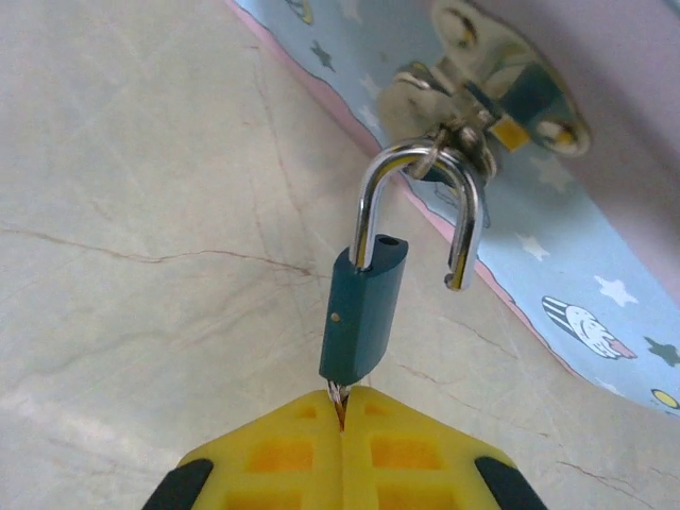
From the viewpoint of this photo, the spot at (x=120, y=19) is 4.0 inches away.
In this image, the depth of the spot at (x=67, y=477) is roughly 4.0 inches.
The depth of the spot at (x=201, y=18) exceeds that of the spot at (x=191, y=469) by 1.6 inches.
